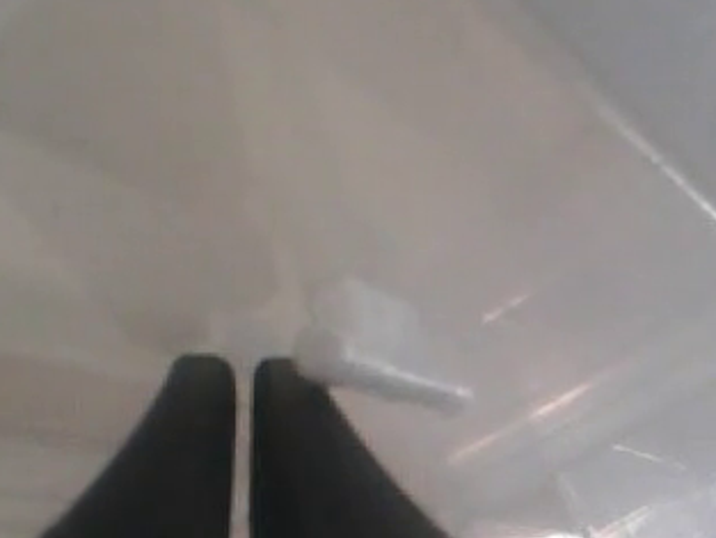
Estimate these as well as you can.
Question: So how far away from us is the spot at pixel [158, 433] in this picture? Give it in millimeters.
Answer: 96

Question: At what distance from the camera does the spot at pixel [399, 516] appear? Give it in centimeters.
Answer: 8.7

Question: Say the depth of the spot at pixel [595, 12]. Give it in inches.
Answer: 3.3

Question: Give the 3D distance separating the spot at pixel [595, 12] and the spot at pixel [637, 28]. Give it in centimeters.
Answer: 0.6

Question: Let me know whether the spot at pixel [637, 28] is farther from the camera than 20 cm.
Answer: Nope.

